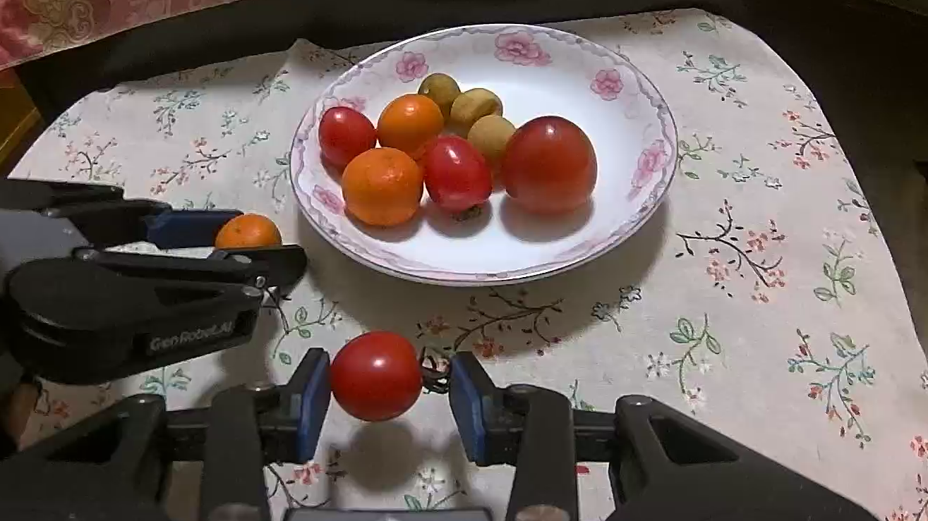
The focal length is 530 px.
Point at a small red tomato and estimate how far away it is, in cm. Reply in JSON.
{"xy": [458, 175], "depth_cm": 22.0}
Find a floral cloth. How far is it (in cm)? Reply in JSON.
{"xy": [756, 306], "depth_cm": 18.2}
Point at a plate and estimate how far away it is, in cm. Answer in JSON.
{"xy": [544, 70], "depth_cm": 27.9}
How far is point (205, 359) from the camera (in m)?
0.223
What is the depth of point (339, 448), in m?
0.186
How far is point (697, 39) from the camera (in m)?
0.287
